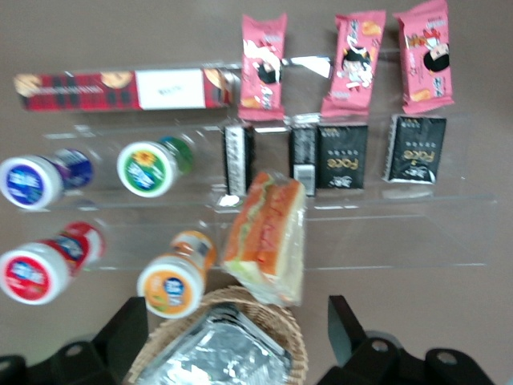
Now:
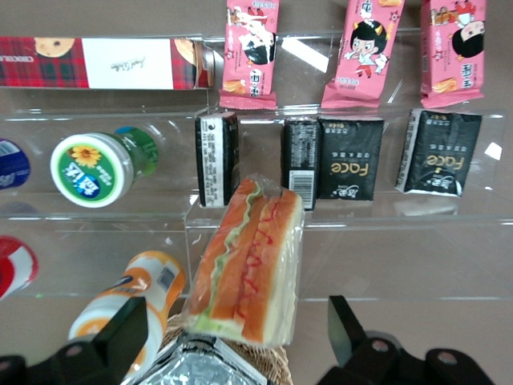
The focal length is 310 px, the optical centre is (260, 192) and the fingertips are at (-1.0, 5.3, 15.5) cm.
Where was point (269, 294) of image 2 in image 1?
[280, 248]
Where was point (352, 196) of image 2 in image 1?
[346, 186]
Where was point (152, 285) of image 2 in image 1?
[193, 252]
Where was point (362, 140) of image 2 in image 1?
[351, 141]
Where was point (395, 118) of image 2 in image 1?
[380, 122]
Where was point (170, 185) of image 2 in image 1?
[201, 181]
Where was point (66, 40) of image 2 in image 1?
[126, 74]
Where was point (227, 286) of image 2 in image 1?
[249, 243]
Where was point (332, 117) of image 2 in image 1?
[327, 123]
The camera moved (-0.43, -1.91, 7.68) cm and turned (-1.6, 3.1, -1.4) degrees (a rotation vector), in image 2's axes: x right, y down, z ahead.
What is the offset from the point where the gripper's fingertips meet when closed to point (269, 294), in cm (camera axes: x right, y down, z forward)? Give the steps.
Match in image 1: (280, 248)
Lens distortion: small
Without the rotation = (280, 248) rotated by (1.6, -3.1, 1.4) degrees = (262, 239)
Disparity in y = 239 − 294 = -55 px
Pixels from centre = 239 − 192 = 47 px
Depth = (focal length × move down − pixels from centre × move ahead) / disparity = (310 × (-1.91) − 47 × 7.68) / (-55) = (-592.1 − 360.96) / (-55) = -953.06 / (-55) = 17.3 cm
Right of the camera = (x − centre x) × depth / focal length = (269 − 260) × 17.3 / 310 = 0.5 cm
Down from the camera = (y − centre y) × depth / focal length = (294 − 192) × 17.3 / 310 = 5.7 cm
From the fingertips = (right, down, depth) − fingertips = (0.5, 5.7, 17.3) − (-1.0, 5.3, 15.5) = (1.5, 0.4, 1.8) cm
If I closed now, would that point be between the fingertips? no
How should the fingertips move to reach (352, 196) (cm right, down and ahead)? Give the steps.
Match in image 1: (346, 186)
Lens distortion: small
Without the rotation = (346, 186) rotated by (1.6, -3.1, 1.4) degrees = (328, 179)
Disparity in x = 328 − 352 = -24 px
Pixels from centre = 328 − 260 = 68 px
Depth = (focal length × move right − pixels from centre × move ahead) / disparity = (310 × (-0.43) − 68 × 7.68) / (-24) = (-133.3 − 522.24) / (-24) = -655.54 / (-24) = 27.3 cm
Right of the camera = (x − centre x) × depth / focal length = (352 − 260) × 27.3 / 310 = 8.1 cm
Down from the camera = (y − centre y) × depth / focal length = (196 − 192) × 27.3 / 310 = 0.4 cm
From the fingertips = (right, down, depth) − fingertips = (8.1, 0.4, 27.3) − (-1.0, 5.3, 15.5) = (9.1, -4.9, 11.8) cm
If I closed now, would that point be between the fingertips? no
